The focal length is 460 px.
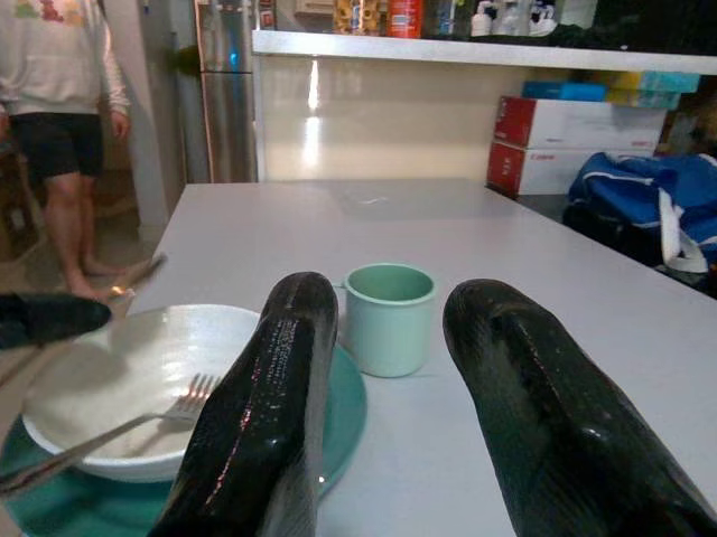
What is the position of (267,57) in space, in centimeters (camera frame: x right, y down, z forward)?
(-18.7, -42.2, 91.8)

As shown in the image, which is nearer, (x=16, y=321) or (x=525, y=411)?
(x=525, y=411)

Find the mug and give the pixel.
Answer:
(388, 316)

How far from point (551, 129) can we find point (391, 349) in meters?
0.783

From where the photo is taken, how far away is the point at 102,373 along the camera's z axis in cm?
30.1

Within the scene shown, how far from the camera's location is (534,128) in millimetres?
940

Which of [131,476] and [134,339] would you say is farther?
[134,339]

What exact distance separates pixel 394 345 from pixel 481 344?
28.1 centimetres

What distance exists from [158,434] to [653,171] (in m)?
0.819

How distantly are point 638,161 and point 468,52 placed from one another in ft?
1.186

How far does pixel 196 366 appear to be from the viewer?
1.085 ft

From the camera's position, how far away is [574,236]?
0.755m

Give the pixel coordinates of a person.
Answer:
[56, 123]

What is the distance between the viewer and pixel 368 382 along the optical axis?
36.7 cm

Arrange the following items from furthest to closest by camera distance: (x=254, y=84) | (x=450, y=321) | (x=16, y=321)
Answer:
(x=254, y=84)
(x=16, y=321)
(x=450, y=321)

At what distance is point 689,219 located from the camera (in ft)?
2.357

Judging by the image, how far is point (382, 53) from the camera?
815 mm

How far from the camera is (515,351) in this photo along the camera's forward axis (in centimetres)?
7.1

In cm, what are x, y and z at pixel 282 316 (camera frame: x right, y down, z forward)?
(-1.3, 0.9, 7.7)
